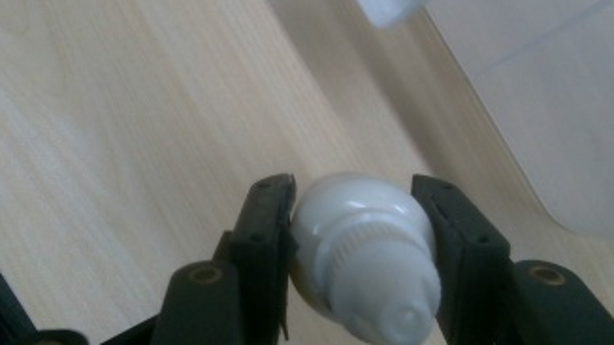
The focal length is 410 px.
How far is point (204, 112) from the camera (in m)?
0.174
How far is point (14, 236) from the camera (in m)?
0.173
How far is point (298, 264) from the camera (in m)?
0.084
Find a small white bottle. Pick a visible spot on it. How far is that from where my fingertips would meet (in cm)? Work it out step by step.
Where the fingertips would meet: pixel (344, 202), depth ≈ 11.2 cm
Small white bottle: pixel (364, 264), depth ≈ 7.0 cm
Ahead = object depth - fingertip depth = 7.0 - 11.2 = -4.2 cm
Right of the fingertips ≈ 0.0 cm
Down from the fingertips ≈ 0.8 cm
Straight-line distance = √(ahead² + right² + down²) = √((-4.2)² + 0.0² + 0.8²) = 4.3 cm
